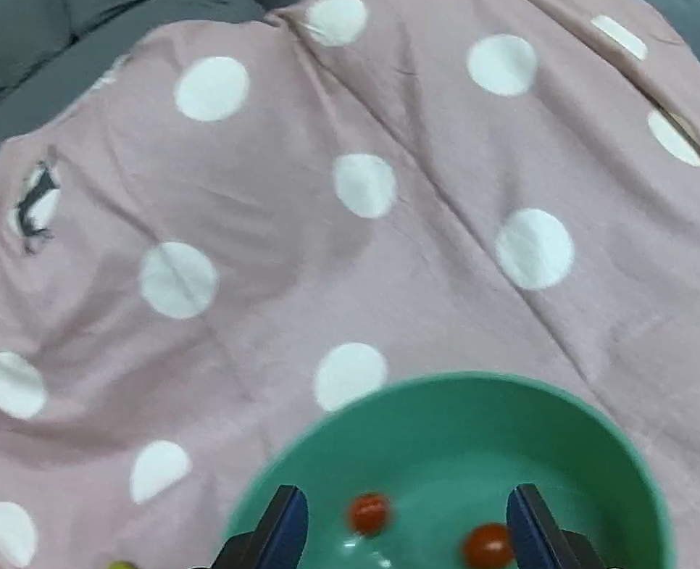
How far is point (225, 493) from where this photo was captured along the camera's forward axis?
292mm

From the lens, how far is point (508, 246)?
36.5cm

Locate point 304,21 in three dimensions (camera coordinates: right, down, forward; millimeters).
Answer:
(-56, -284, 418)

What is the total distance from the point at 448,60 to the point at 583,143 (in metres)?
0.151

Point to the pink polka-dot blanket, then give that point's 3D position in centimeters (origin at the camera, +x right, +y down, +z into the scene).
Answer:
(414,208), at (5.9, -7.4, 42.2)

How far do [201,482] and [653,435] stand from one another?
0.336 meters

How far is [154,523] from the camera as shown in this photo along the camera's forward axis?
31.2 cm

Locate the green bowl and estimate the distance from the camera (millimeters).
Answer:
(631, 462), 137 millimeters

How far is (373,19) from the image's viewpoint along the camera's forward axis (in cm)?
40.3

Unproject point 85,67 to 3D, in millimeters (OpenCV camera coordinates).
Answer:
(-353, -305, 468)

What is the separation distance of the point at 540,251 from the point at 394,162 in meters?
0.168

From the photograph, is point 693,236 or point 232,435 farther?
point 232,435

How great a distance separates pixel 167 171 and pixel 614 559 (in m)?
0.419

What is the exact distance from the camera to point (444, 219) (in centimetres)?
40.2

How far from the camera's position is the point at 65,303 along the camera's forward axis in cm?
34.6

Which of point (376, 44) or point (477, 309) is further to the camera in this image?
point (376, 44)

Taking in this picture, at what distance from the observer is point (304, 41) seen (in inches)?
16.76

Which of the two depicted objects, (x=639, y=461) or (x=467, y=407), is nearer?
(x=639, y=461)

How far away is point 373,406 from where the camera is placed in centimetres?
23.5
